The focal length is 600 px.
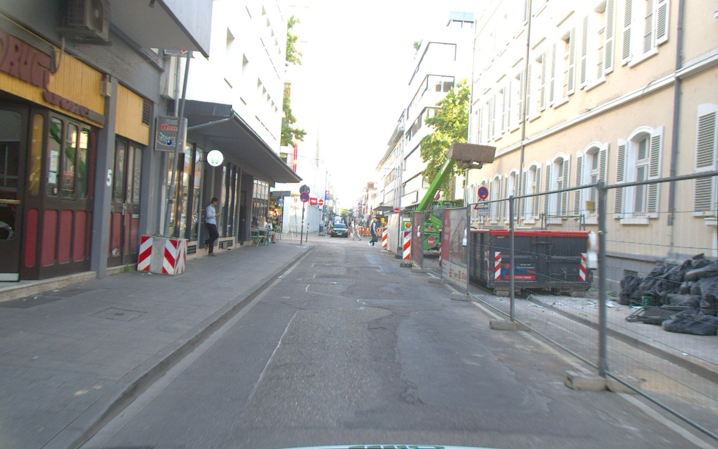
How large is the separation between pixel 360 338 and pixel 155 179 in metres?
7.79

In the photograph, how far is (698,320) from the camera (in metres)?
9.79

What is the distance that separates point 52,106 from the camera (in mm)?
9052

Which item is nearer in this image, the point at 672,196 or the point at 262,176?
the point at 672,196

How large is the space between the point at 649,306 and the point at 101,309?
948 centimetres

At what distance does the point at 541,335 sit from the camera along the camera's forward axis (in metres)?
9.08

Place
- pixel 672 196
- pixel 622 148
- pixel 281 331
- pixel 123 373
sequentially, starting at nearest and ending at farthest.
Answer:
pixel 123 373 < pixel 281 331 < pixel 672 196 < pixel 622 148

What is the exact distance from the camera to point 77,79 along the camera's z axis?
32.3 ft

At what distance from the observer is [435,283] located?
53.9 feet

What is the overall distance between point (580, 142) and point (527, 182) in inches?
206

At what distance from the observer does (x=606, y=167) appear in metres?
16.9

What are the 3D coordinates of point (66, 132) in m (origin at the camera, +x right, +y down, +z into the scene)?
(-5.32, -1.50, 10.77)

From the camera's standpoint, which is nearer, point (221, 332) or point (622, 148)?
point (221, 332)

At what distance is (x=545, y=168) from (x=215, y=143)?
11.8m

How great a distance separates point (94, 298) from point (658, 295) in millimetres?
10648

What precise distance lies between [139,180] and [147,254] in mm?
1613

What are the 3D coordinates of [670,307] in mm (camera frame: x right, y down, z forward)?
(5544, 1496, 10963)

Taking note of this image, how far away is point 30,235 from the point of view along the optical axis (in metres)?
9.06

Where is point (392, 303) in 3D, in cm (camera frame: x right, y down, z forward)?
(53, 153, 1181)

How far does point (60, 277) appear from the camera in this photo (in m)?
9.81

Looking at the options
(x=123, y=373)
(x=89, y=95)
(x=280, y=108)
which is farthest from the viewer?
(x=280, y=108)

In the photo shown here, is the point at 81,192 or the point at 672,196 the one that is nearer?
the point at 81,192

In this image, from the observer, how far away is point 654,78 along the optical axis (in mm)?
14531
